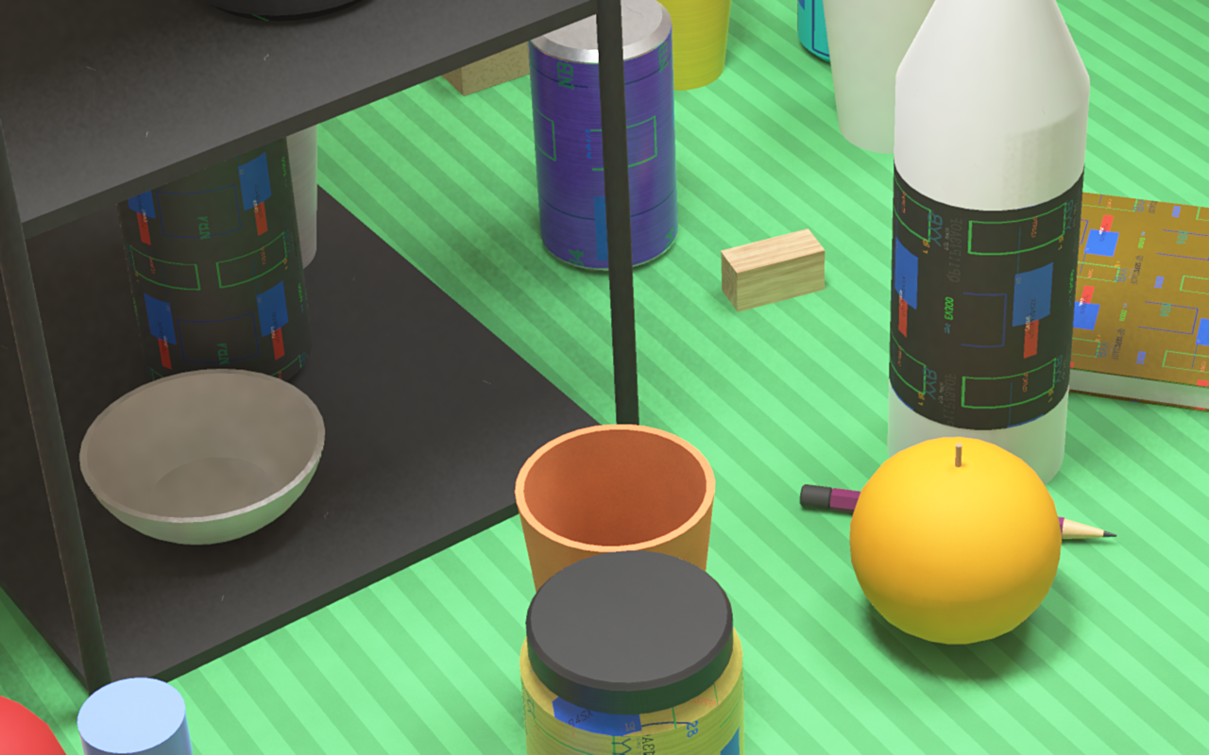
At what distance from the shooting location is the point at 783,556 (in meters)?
1.204

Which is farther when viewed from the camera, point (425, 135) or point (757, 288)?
point (425, 135)

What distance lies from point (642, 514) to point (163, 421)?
0.248 meters

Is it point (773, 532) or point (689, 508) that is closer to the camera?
point (689, 508)

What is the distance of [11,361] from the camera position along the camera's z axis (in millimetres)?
1321

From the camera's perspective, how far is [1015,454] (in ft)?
3.973

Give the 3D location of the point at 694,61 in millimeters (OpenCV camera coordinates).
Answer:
(46, -162, 1485)

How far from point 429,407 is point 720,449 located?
0.131 metres

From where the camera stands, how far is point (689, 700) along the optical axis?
3.229 ft

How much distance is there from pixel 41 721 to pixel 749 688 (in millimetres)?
275

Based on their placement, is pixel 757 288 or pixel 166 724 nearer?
pixel 166 724

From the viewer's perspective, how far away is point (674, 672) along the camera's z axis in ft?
3.194

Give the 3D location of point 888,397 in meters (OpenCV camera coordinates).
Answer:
(0.126, 0.009, 1.285)

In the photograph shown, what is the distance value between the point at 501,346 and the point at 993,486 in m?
0.284

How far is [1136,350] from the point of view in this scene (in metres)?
1.282

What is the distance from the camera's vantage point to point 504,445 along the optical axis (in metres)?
1.258

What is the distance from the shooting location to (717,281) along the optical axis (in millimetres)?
1361
